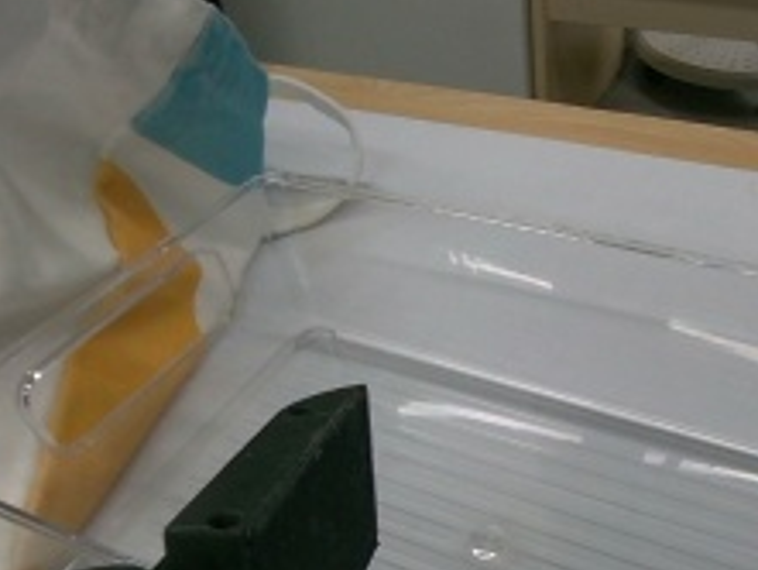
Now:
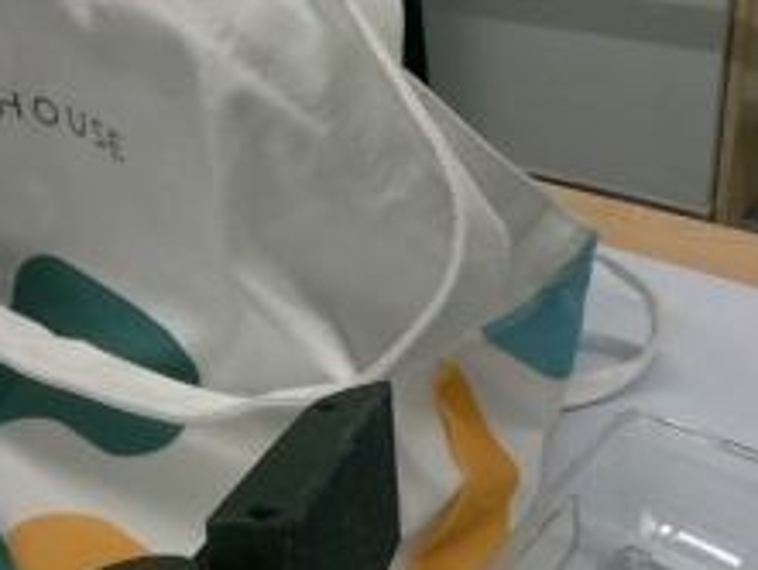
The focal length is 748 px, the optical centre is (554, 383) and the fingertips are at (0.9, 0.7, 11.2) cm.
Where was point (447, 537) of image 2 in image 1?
[121, 320]
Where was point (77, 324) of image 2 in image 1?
out of view
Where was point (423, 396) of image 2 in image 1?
[79, 190]
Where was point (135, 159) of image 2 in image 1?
out of view
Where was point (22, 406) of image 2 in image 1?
out of view
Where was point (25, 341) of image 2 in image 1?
out of view
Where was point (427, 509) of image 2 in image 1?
[67, 273]
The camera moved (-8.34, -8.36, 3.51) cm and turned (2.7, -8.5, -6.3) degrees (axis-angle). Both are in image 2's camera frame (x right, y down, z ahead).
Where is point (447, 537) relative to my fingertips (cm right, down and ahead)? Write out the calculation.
Match in image 1: (121, 320)
Lens distortion: small
Corrected for the turn = (121, 320) rotated by (-2.7, 8.5, 6.3) degrees = (266, 321)
Shift in y = 321 − 537 = -216 px
Pixels from centre = 321 − 383 = -62 px
Depth = (focal length × move down − pixels from centre × move ahead) ÷ shift = (748 × (-8.36) − (-62) × 3.51) ÷ (-216) = (-6253.28 − (-217.62)) ÷ (-216) = -6035.66 ÷ (-216) = 27.9 cm
Right of the camera = (x − centre x) × depth ÷ focal length = (447 − 554) × 27.9 ÷ 748 = -4.0 cm
Down from the camera = (y − centre y) × depth ÷ focal length = (537 − 383) × 27.9 ÷ 748 = 5.7 cm
From the fingertips = (right, down, depth) − fingertips = (-4.0, 5.7, 27.9) − (0.9, 0.7, 11.2) = (-4.9, 5.0, 16.7) cm
Between the fingers? no
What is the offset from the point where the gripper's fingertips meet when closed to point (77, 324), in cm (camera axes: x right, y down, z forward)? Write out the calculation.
Match in image 1: out of view, so can't triangulate
Depth by eye ≈ 25.7 cm
Right of the camera = (x − centre x) × depth ÷ focal length = (77 − 554) × 25.7 ÷ 748 = -16.4 cm
Down from the camera = (y − centre y) × depth ÷ focal length = (324 − 383) × 25.7 ÷ 748 = -2.0 cm
From the fingertips = (right, down, depth) − fingertips = (-16.4, -2.0, 25.7) − (0.9, 0.7, 11.2) = (-17.3, -2.7, 14.5) cm
Between the fingers? no
